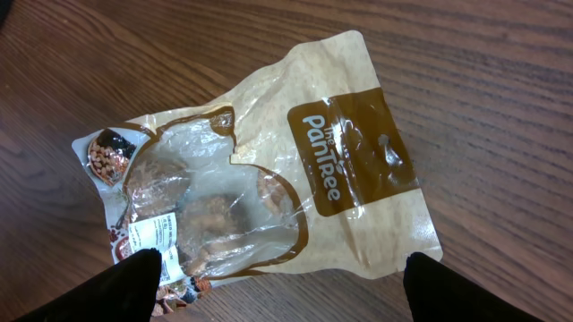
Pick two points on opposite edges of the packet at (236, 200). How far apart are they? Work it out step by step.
Physical span ≈ 21.7 cm
Edges: (112, 247), (401, 140)
Apparent span = √((401 − 112)² + (247 − 140)²) = 308 px
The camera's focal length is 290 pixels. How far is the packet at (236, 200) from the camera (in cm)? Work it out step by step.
Depth = focal length × physical span / apparent span = 290 × 21.7 / 308 = 20.4 cm
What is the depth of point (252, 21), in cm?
22.3
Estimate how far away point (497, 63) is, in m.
0.17
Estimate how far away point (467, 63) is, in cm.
17.4
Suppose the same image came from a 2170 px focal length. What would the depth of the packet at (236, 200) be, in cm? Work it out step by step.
Depth = focal length × physical span / apparent span = 2170 × 21.7 / 308 = 152.9 cm
